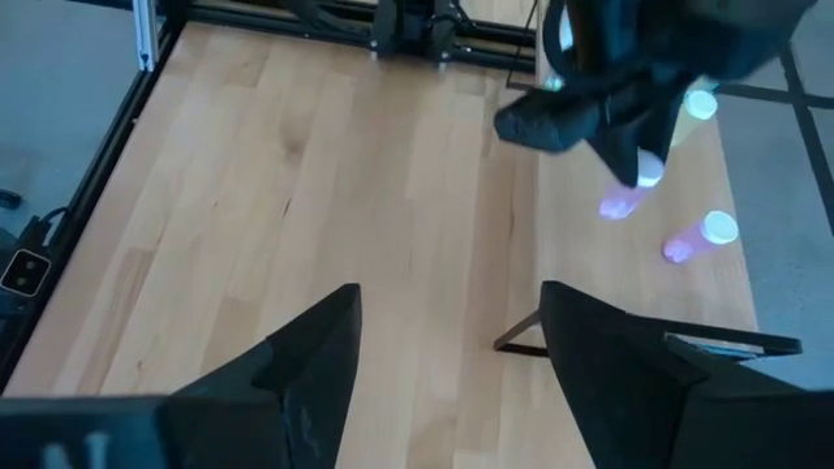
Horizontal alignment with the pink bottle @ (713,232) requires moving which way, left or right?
right
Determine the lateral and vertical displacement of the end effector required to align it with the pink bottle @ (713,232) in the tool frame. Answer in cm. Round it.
22 to the right, 6 down
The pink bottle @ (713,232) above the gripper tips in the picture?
yes
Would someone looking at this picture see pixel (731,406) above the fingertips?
no
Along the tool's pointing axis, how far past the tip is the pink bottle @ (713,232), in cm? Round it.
21
